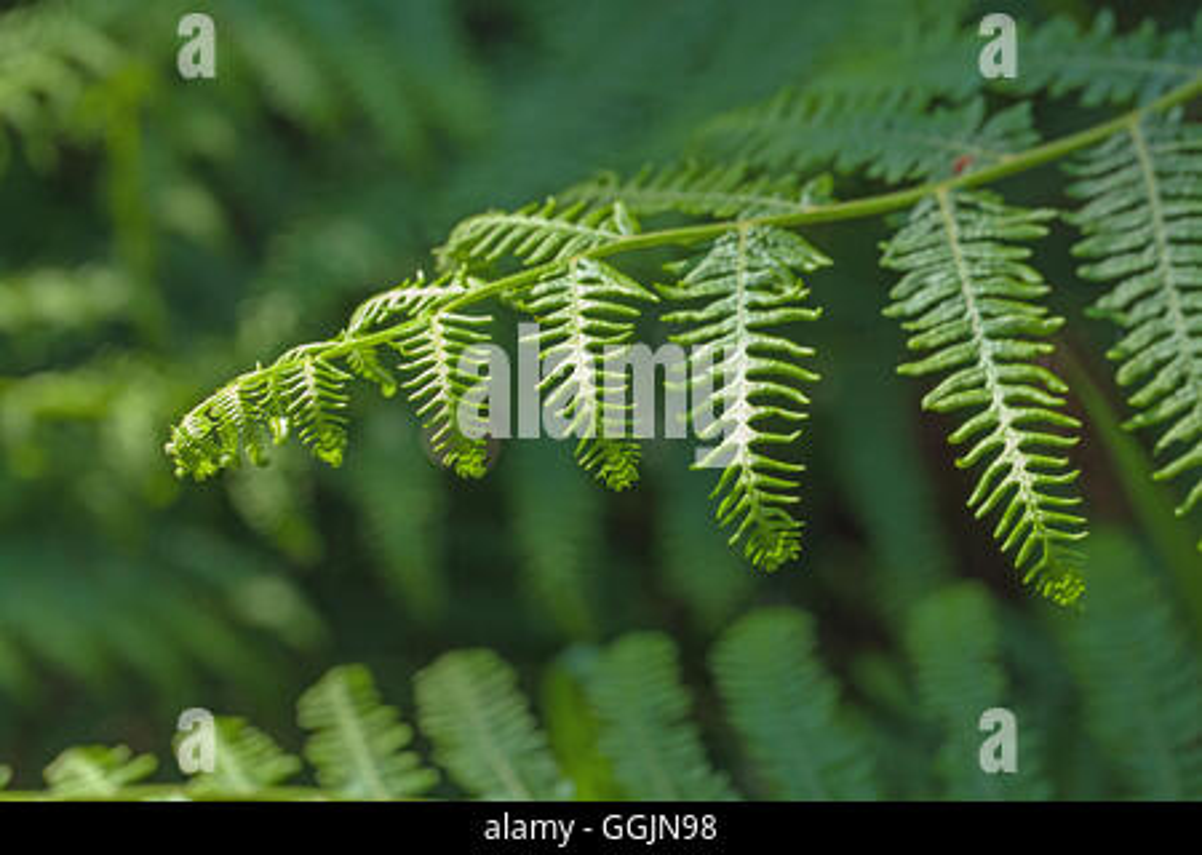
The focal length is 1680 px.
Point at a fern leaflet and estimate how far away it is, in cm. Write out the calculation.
Location: (992, 372)
Edge pixels: (944, 191), (1061, 602)
Size in pixels = √((1061 − 944)² + (602 − 191)²) = 427 px
Actual size ≈ 7.5 cm
Distance from the camera = focal length × actual size ÷ size in pixels = 1680 × 7.5 ÷ 427 = 29.5 cm
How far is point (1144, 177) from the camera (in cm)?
31.5
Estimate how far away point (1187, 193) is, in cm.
30.9
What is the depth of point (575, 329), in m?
0.284
